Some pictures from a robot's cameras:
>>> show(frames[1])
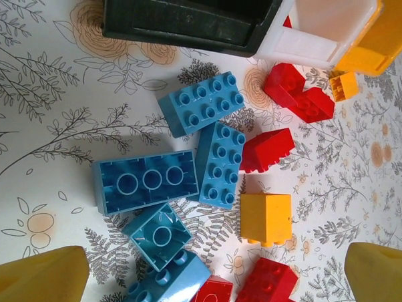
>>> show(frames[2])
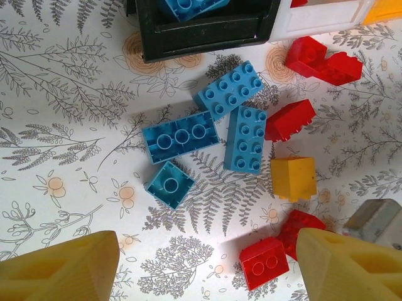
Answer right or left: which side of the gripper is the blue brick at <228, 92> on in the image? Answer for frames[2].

Right

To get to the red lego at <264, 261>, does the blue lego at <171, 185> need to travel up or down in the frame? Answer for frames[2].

Down

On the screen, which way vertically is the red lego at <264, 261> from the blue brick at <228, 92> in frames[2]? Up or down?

Down

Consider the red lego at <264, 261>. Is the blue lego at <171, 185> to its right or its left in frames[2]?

Left

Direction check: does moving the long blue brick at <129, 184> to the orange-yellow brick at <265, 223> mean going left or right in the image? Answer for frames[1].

Right

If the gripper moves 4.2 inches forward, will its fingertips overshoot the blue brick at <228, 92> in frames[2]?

No

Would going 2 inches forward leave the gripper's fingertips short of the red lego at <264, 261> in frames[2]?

Yes

